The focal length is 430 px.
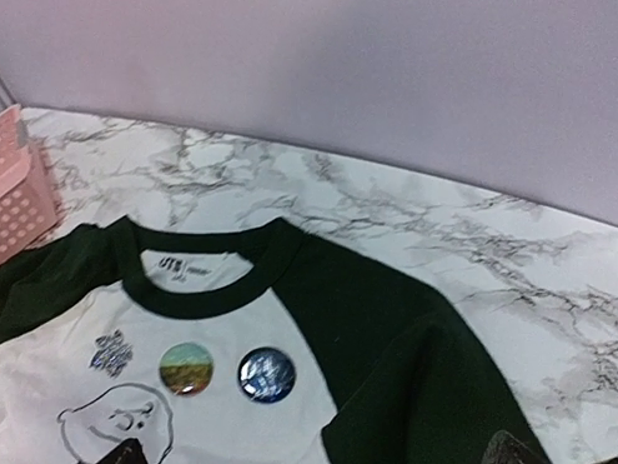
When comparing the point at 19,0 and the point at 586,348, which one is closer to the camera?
the point at 586,348

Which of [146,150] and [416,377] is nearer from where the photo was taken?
[416,377]

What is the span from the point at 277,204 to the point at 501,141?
21.5 centimetres

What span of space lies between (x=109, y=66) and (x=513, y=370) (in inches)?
21.59

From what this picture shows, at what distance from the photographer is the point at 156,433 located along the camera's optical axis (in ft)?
0.962

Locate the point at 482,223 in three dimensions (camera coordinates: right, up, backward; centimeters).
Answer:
(15.7, 0.9, -36.4)

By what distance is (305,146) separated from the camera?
1.491ft

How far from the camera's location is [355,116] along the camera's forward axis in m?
0.391

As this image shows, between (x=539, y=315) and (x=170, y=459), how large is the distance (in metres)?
0.311

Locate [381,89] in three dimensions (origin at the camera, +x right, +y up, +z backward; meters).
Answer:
(0.062, 0.123, -0.351)

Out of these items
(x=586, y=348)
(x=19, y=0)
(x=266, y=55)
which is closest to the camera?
(x=586, y=348)

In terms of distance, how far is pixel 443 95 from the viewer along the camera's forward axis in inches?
12.91

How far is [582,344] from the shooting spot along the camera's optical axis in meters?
0.284

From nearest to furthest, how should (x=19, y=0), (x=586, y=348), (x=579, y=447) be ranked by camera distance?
(x=579, y=447)
(x=586, y=348)
(x=19, y=0)

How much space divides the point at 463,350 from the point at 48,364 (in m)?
0.365

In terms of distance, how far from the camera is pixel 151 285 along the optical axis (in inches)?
14.74

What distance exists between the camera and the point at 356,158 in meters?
0.435

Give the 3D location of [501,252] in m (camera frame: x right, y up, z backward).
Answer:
(0.167, -0.017, -0.344)

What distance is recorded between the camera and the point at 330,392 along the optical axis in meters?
0.298

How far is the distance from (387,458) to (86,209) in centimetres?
41.0

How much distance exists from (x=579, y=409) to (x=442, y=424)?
113mm

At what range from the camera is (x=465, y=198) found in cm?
38.3

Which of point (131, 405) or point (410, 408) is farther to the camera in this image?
point (131, 405)
